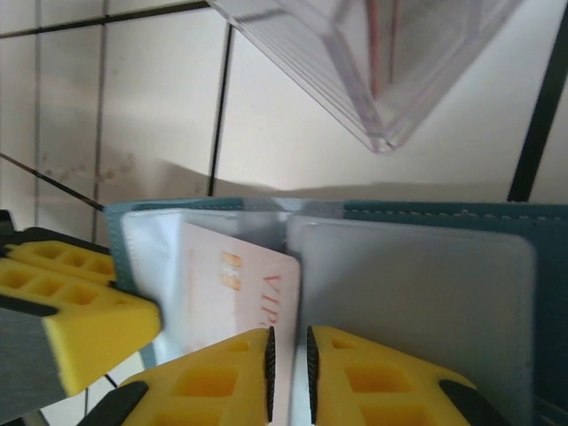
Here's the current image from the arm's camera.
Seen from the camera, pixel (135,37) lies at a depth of 16.6 cm.
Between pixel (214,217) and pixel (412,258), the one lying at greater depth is pixel (214,217).
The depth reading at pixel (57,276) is 13.5 cm.
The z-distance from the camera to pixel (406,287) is 8.0 cm.
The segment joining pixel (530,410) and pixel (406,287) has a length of 3.2 cm.
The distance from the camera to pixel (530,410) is 6.8 cm.
